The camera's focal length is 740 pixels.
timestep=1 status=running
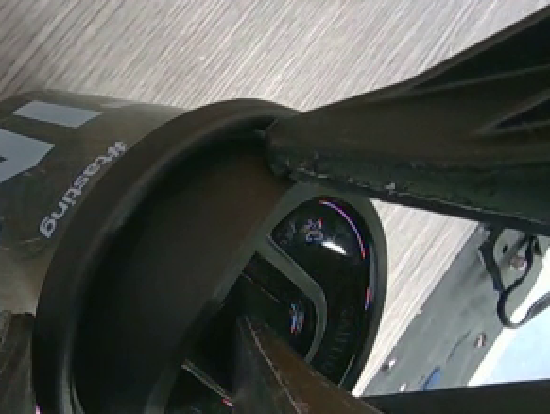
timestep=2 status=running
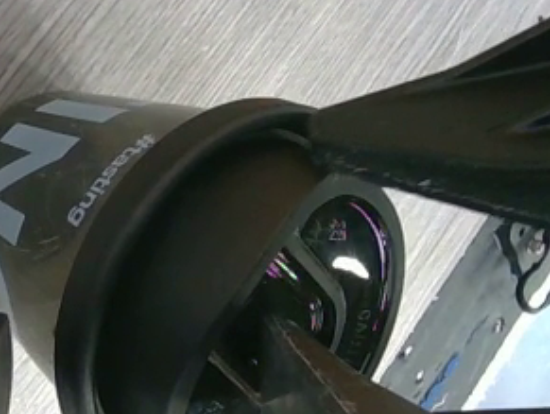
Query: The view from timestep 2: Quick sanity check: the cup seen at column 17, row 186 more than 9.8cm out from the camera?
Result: yep
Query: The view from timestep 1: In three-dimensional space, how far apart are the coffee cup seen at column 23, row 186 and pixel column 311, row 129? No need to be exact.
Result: 7cm
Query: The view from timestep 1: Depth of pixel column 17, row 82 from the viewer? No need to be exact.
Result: Around 21cm.
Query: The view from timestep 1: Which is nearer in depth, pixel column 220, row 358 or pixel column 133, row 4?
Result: Pixel column 220, row 358, by the look of it.
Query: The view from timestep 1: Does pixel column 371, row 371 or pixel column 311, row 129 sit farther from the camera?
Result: That would be pixel column 371, row 371.
